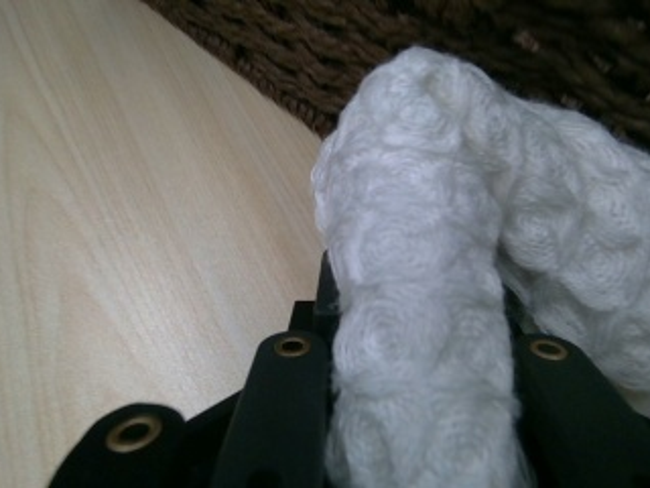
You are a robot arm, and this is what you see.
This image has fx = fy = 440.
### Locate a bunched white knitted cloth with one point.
<488, 253>

